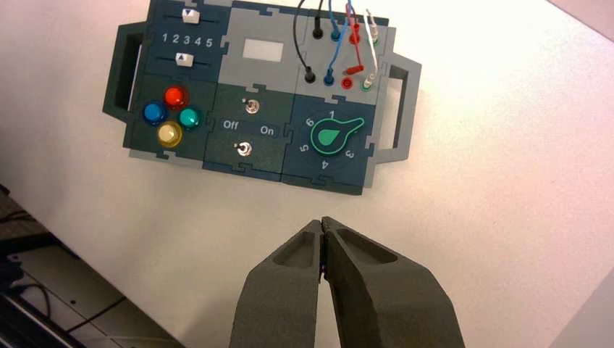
Q: distance between the spot at (145, 90) and the spot at (214, 81) in mm? No need to be exact. Write numbers in words. ninety-three millimetres
For this image, determine the depth of the spot at (578, 262). In mm, please. No need to be exact. Write numbers in words. four hundred seventeen millimetres
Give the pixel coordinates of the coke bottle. coke bottle not found
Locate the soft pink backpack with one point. no soft pink backpack in this image
Does this frame include the box? yes
